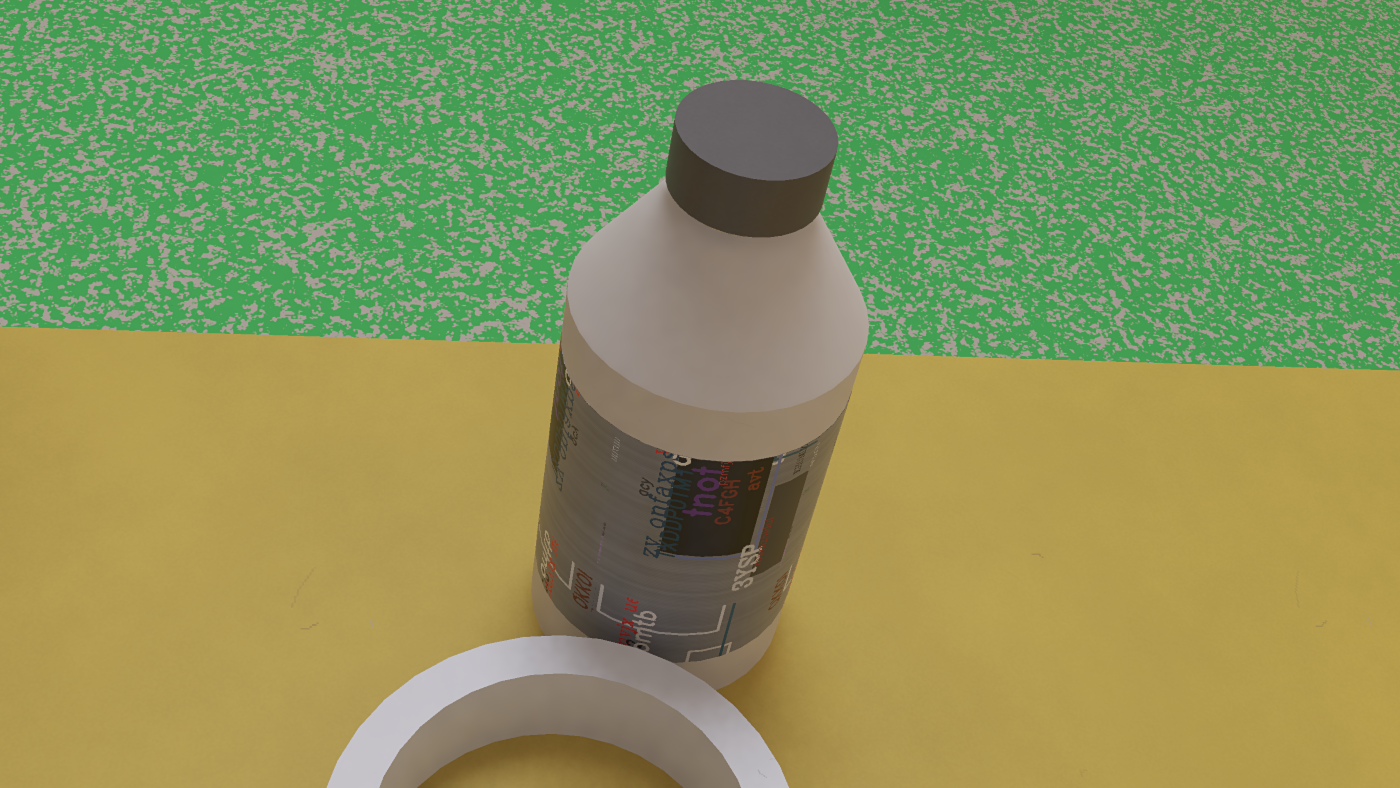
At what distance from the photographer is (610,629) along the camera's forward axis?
341 millimetres

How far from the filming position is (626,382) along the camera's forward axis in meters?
0.290

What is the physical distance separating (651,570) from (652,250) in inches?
2.87

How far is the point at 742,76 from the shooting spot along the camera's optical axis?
2.018 metres

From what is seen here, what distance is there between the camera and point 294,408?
401 millimetres

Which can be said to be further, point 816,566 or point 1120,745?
point 816,566

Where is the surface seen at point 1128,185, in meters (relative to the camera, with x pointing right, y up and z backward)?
(0.549, 0.267, -1.978)

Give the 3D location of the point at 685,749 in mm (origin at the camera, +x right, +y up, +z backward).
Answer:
(-3, -76, -332)

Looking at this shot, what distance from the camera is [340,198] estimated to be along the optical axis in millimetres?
1728

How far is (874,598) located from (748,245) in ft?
0.446

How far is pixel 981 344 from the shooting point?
172.0 centimetres

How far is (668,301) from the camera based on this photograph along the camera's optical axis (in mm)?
285

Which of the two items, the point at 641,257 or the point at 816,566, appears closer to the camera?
the point at 641,257

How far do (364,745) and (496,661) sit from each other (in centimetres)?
3.3

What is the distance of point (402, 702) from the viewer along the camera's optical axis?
0.318 metres

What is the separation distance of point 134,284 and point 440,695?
138.2 centimetres

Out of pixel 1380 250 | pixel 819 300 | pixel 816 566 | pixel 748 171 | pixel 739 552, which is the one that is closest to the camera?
pixel 748 171
